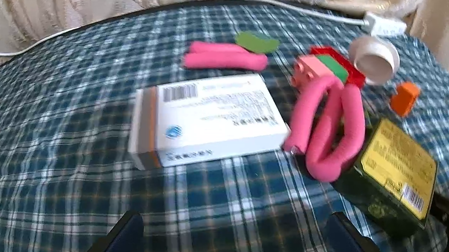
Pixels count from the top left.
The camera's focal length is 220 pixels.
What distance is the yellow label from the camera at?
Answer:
Approx. 11.2 centimetres
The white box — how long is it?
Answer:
Approx. 10.0 centimetres
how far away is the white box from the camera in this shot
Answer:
Approx. 13.6 centimetres
